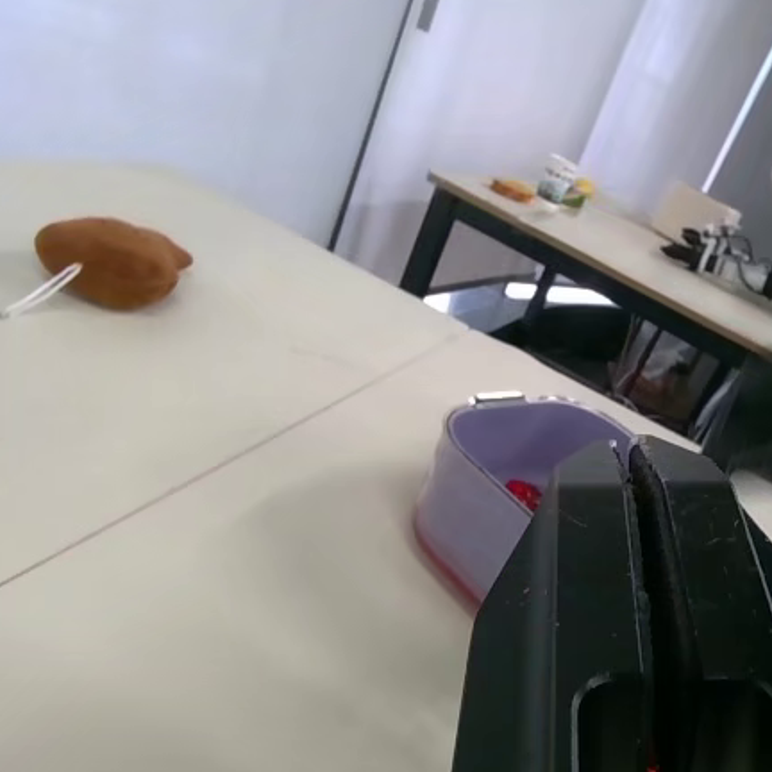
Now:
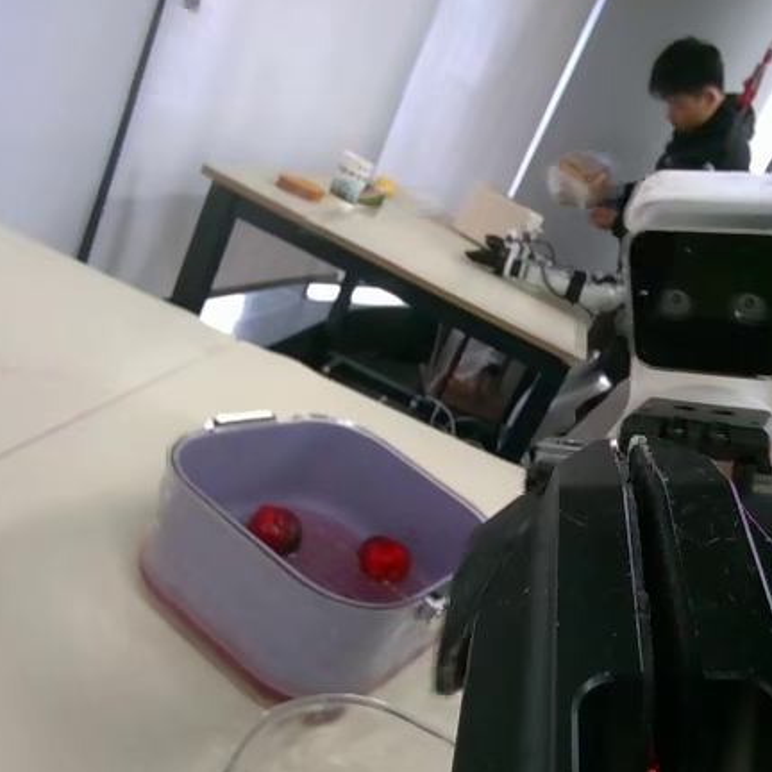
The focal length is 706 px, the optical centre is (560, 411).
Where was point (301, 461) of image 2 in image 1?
[545, 440]
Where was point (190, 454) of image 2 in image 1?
[460, 426]
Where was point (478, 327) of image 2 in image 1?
[675, 323]
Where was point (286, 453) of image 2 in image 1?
[534, 431]
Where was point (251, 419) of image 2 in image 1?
[505, 397]
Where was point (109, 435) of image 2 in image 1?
[376, 409]
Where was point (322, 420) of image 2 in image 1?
[565, 402]
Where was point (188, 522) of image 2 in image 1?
[462, 487]
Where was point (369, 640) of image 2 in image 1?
hidden
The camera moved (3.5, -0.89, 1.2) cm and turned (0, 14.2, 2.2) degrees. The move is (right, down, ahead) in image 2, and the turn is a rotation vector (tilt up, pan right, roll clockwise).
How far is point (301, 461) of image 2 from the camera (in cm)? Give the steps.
Match in image 1: (545, 440)
Lens distortion: small
With the camera's turn undone = (545, 440) rotated by (0, -14.2, -2.2) degrees = (367, 445)
Disparity in x = 367 − 301 = 66 px
Pixels from centre = 367 − 560 = -193 px
Depth = (focal length × move right − pixels from centre × move ahead) ÷ disparity = (706 × 3.5 − (-193) × 1.2) ÷ 66 = (2471 − (-231.6)) ÷ 66 = 2702.6 ÷ 66 = 40.9 cm
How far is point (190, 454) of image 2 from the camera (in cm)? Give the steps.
Match in image 1: (460, 426)
Lens distortion: small
With the camera's turn undone = (460, 426) rotated by (0, -14.2, -2.2) degrees = (272, 435)
Disparity in x = 272 − 190 = 82 px
Pixels from centre = 272 − 560 = -288 px
Depth = (focal length × move right − pixels from centre × move ahead) ÷ disparity = (706 × 3.5 − (-288) × 1.2) ÷ 82 = (2471 − (-345.6)) ÷ 82 = 2816.6 ÷ 82 = 34.3 cm
